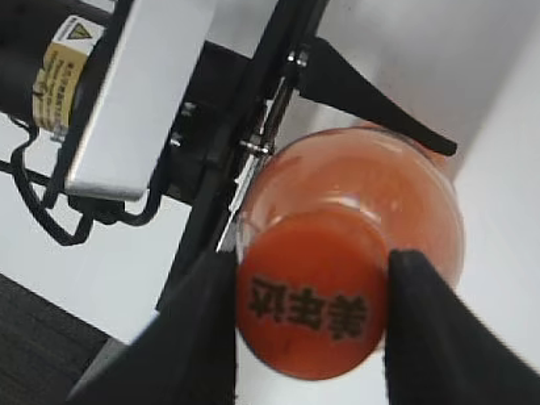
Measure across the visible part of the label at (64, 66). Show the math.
Real span ≈ 4.7 cm
Edges: (42, 128), (82, 18)
Apparent span = √((82 - 42)² + (128 - 18)²) = 117 px
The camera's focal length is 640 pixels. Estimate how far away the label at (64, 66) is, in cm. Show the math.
Depth = focal length × real span / apparent span = 640 × 4.7 / 117 = 25.7 cm
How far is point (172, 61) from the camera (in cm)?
18.1
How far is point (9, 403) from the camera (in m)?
1.292
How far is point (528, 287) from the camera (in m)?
0.339
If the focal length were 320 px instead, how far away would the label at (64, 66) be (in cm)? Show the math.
Depth = focal length × real span / apparent span = 320 × 4.7 / 117 = 12.9 cm
